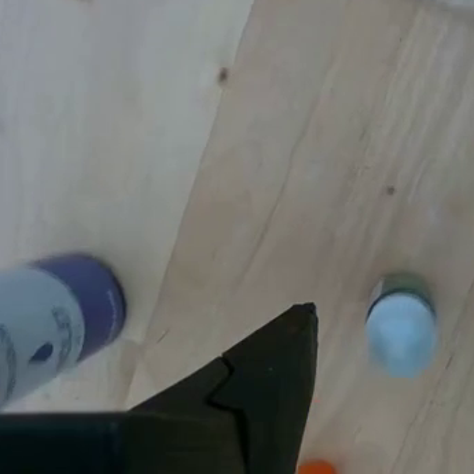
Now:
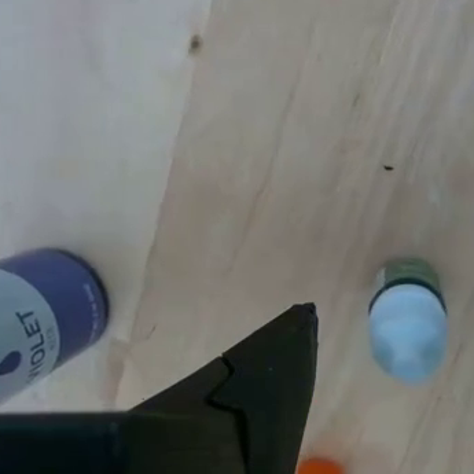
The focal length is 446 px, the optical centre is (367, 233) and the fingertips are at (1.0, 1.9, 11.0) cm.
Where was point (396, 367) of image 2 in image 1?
[391, 371]
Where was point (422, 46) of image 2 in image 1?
[423, 87]
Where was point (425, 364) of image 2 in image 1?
[418, 370]
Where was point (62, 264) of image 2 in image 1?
[88, 267]
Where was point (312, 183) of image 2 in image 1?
[322, 201]
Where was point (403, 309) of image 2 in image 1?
[399, 316]
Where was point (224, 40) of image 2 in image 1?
[250, 73]
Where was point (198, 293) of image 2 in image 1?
[211, 299]
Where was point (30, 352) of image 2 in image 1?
[60, 345]
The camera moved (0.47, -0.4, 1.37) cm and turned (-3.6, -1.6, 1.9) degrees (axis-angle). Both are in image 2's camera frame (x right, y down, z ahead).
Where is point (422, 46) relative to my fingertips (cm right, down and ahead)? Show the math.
Match in image 1: (423, 87)
Lens distortion: small
Corrected for the turn = (423, 87) rotated by (3.6, 1.6, -1.9) degrees = (432, 53)
Shift in x = 432 - 422 = 10 px
Pixels from centre = 432 - 367 = 65 px
Depth = (focal length * move right - pixels from centre * move ahead) / shift = (446 * 0.47 - 65 * 1.37) / 10 = (209.62 - 89.05) / 10 = 120.57 / 10 = 12.1 cm
Right of the camera = (x - centre x) * depth / focal length = (422 - 367) * 12.1 / 446 = 1.5 cm
Down from the camera = (y - centre y) * depth / focal length = (46 - 233) * 12.1 / 446 = -5.1 cm
From the fingertips = (right, down, depth) - fingertips = (1.5, -5.1, 12.1) - (1.0, 1.9, 11.0) = (0.5, -7.0, 1.1) cm
Is that point where the fingertips would close? no
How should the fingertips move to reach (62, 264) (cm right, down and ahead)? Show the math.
Match in image 1: (88, 267)
Lens distortion: small
Corrected for the turn = (88, 267) rotated by (3.6, 1.6, -1.9) degrees = (107, 247)
Shift in x = 107 - 62 = 45 px
Pixels from centre = 107 - 367 = -260 px
Depth = (focal length * move right - pixels from centre * move ahead) / shift = (446 * 0.47 - (-260) * 1.37) / 45 = (209.62 - (-356.2)) / 45 = 565.82 / 45 = 12.6 cm
Right of the camera = (x - centre x) * depth / focal length = (62 - 367) * 12.6 / 446 = -8.6 cm
Down from the camera = (y - centre y) * depth / focal length = (264 - 233) * 12.6 / 446 = 0.9 cm
From the fingertips = (right, down, depth) - fingertips = (-8.6, 0.9, 12.6) - (1.0, 1.9, 11.0) = (-9.6, -1.0, 1.6) cm
Is that point where the fingertips would close? no
